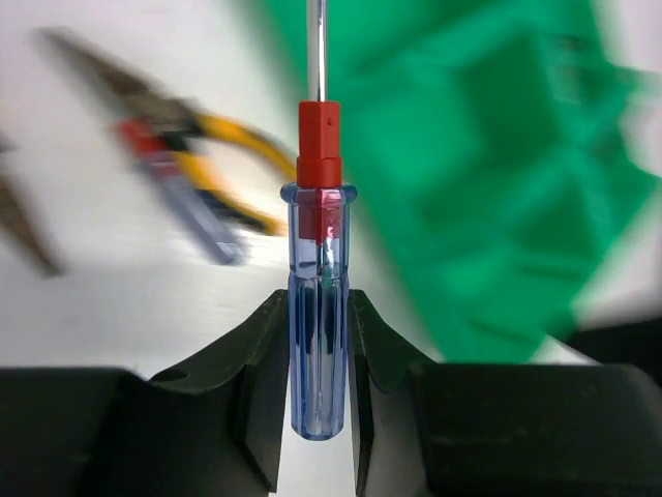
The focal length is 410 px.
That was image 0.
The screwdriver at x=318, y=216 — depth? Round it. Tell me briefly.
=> Roughly 5 inches.
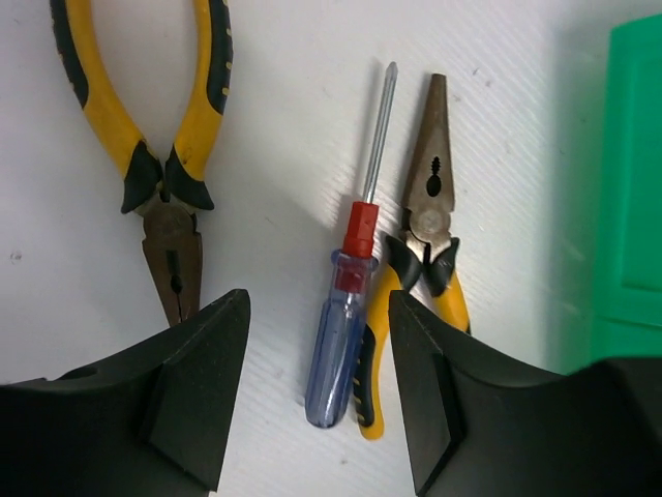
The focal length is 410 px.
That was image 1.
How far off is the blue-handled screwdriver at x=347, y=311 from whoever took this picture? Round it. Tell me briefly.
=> Depth: 7 inches.
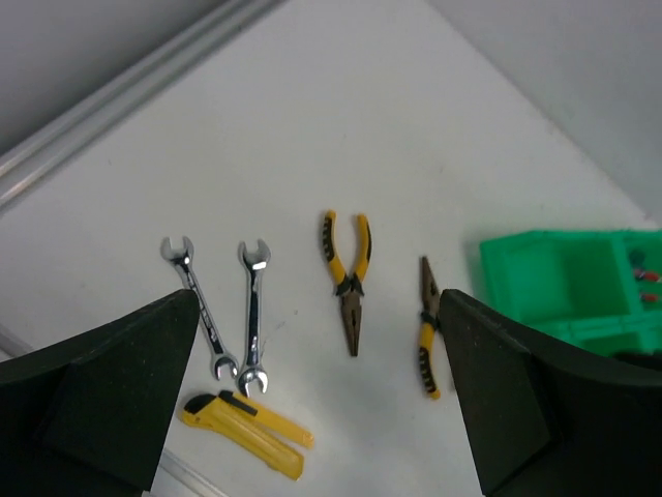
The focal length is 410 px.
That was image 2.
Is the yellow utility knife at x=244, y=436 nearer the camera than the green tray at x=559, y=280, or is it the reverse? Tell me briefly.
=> The nearer one is the yellow utility knife.
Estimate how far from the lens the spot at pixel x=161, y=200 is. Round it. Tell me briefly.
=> It's about 16 inches away.
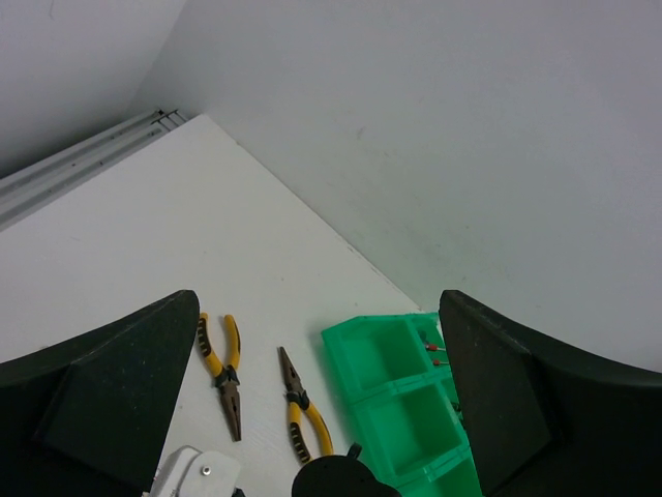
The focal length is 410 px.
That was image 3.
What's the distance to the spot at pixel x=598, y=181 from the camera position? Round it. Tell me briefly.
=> The depth is 29 inches.
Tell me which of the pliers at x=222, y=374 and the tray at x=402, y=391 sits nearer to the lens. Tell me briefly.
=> The pliers is the nearer one.
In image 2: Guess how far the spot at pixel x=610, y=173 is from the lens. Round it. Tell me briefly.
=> Depth: 26 inches.
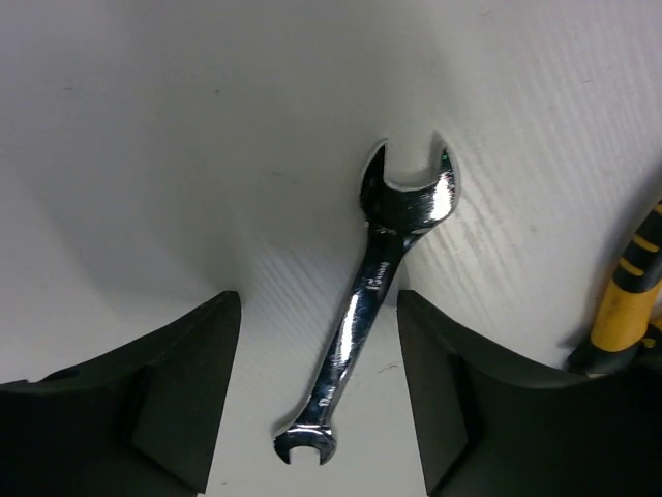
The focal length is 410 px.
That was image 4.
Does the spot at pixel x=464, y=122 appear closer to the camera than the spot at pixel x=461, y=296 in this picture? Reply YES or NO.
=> YES
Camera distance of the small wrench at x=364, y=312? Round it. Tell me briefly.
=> The camera is 6 inches from the small wrench at x=364, y=312.
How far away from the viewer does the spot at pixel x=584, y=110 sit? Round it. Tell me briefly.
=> Somewhere near 5 inches.
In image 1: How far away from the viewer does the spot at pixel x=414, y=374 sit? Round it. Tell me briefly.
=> It's 4 inches away.
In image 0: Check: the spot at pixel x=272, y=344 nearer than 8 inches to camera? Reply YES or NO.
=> YES
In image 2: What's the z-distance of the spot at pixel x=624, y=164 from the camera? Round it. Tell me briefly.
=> Estimated at 26 inches.
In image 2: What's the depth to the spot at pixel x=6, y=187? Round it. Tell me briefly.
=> The depth is 14 inches.
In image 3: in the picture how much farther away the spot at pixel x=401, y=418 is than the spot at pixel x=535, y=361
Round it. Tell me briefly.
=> Roughly 24 inches.
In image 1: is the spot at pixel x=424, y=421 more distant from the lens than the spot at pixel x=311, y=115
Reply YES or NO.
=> NO
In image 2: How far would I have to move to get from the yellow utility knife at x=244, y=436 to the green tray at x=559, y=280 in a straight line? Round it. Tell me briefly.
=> roughly 19 inches
